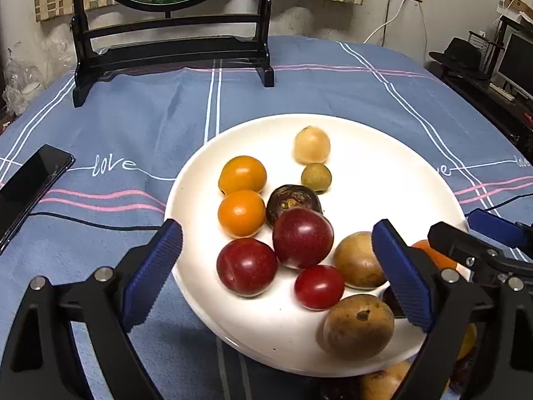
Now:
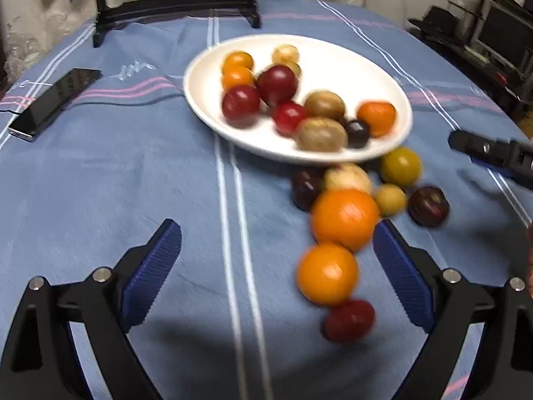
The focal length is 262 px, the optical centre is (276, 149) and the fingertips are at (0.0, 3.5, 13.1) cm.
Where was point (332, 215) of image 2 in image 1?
out of view
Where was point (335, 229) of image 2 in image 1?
out of view
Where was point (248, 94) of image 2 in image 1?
[259, 259]
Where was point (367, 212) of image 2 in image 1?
out of view
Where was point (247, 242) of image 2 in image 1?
out of view
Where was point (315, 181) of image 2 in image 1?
[347, 387]
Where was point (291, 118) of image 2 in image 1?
[320, 297]
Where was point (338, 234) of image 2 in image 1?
out of view
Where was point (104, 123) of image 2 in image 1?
[71, 253]
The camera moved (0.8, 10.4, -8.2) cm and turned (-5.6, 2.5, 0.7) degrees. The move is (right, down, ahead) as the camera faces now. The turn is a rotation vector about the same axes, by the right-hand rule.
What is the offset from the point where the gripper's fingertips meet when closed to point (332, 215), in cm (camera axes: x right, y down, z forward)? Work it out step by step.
In image 1: out of view, so can't triangulate
Estimated depth ~ 15.2 cm
Right of the camera ~ 3.4 cm
Down from the camera ~ 4.0 cm
Offset = (right, down, depth) - fingertips = (3.4, 4.0, 15.2) - (0.0, 3.5, 13.1) = (3.4, 0.5, 2.1) cm
Between the fingers? no
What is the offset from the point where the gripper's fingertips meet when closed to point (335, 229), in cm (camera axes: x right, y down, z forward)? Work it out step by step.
In image 1: out of view, so can't triangulate
Estimated depth ~ 14.9 cm
Right of the camera ~ 3.6 cm
Down from the camera ~ 4.8 cm
Offset = (right, down, depth) - fingertips = (3.6, 4.8, 14.9) - (0.0, 3.5, 13.1) = (3.6, 1.3, 1.8) cm
Between the fingers? maybe
